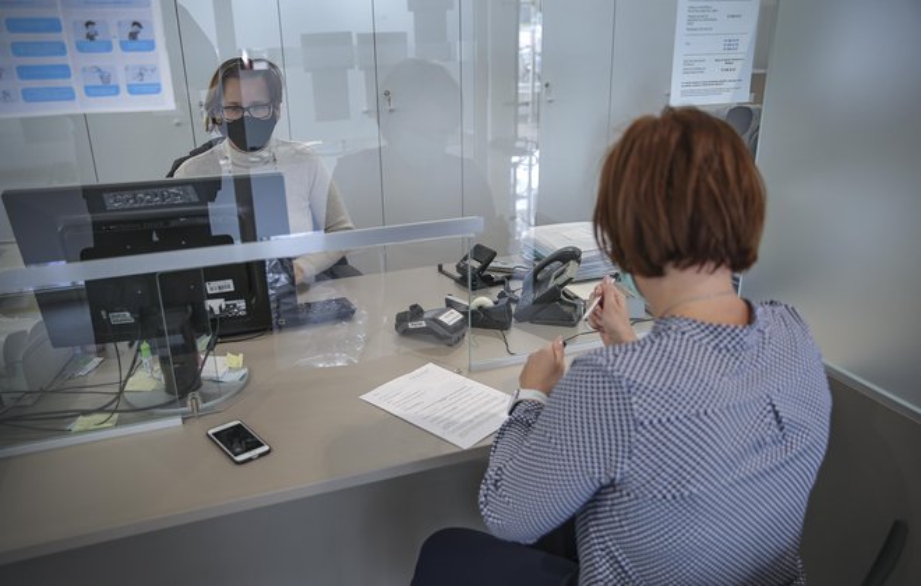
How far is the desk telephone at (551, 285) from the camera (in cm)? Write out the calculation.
Edges: (562, 247), (562, 326)
Real size across the view ~ 22.3 cm
Size in the image = 326 - 247 = 79 px
Focal length ~ 640 px
Depth = focal length * real size / size in the image = 640 * 22.3 / 79 = 180.7 cm
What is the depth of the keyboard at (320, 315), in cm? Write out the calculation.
Edges: (274, 317), (356, 308)
Real size across the view ~ 22.0 cm
Size in the image = sqrt((356 - 274)**2 + (317 - 308)**2) = 82 px
Depth = focal length * real size / size in the image = 640 * 22.0 / 82 = 171.7 cm
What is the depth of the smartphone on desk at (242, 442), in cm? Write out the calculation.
Edges: (206, 433), (271, 449)
Real size across the view ~ 12.9 cm
Size in the image = sqrt((271 - 206)**2 + (449 - 433)**2) = 67 px
Depth = focal length * real size / size in the image = 640 * 12.9 / 67 = 123.2 cm
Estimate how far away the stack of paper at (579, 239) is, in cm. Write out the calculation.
Edges: (522, 234), (616, 271)
Real size across the view ~ 30.8 cm
Size in the image = sqrt((616 - 522)**2 + (271 - 234)**2) = 101 px
Depth = focal length * real size / size in the image = 640 * 30.8 / 101 = 195.2 cm
